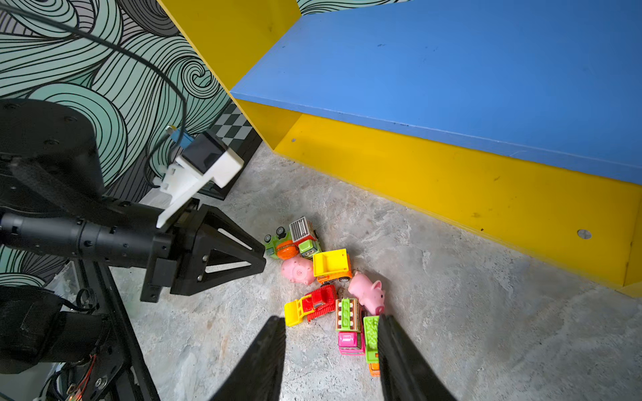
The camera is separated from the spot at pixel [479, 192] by 0.263 meters.
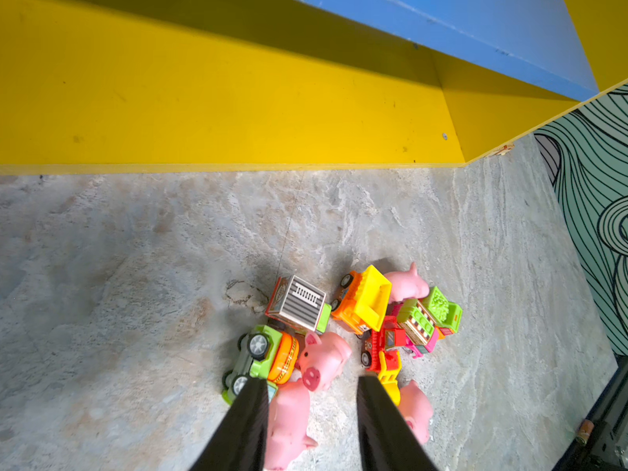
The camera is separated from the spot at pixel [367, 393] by 0.083 meters.
